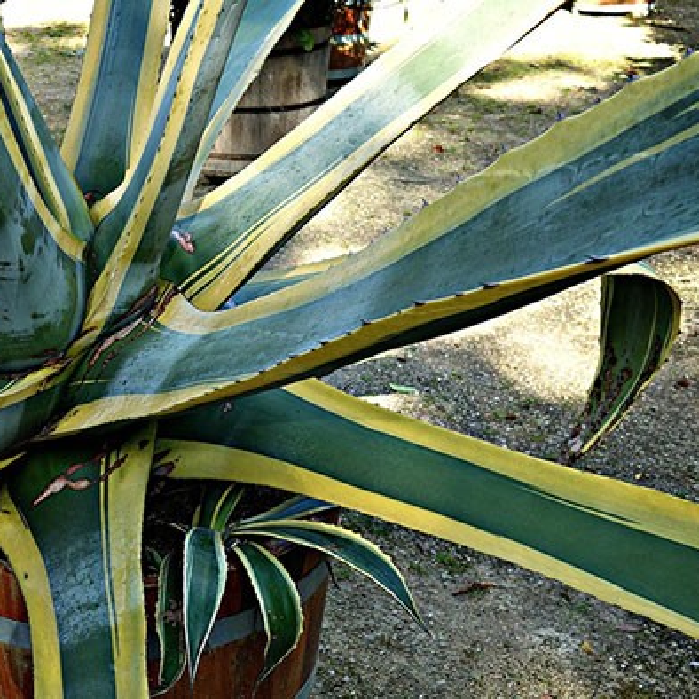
[request] Looking at this photo, is the curved agave leaf at (627,350) or the wooden barrel planter at (274,102) farther from where the picture was taken?
[reply] The wooden barrel planter
[request] quick q: the spot at (116,57) under 20 ft from the cam?
[reply] Yep
[request] what depth is the spot at (249,201) at
[reply] About 8.4 ft
[request] Measure how far the curved agave leaf at (627,350) and the wooden barrel planter at (274,102) are from each other.
[reply] About 7.9 ft
[request] Give me the direct distance from the spot at (36,547) to the spot at (116,57).
[reply] About 2.5 ft
